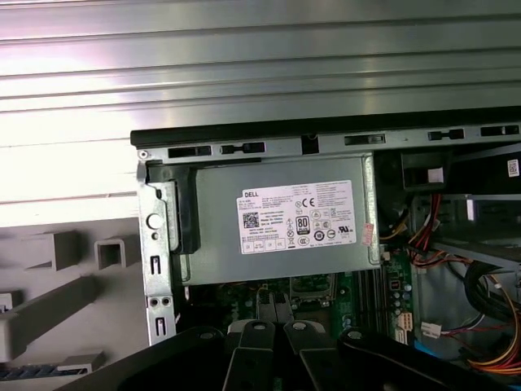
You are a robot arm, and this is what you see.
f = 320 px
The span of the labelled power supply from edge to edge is 9 centimeters.
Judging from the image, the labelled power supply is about 14 centimeters long.
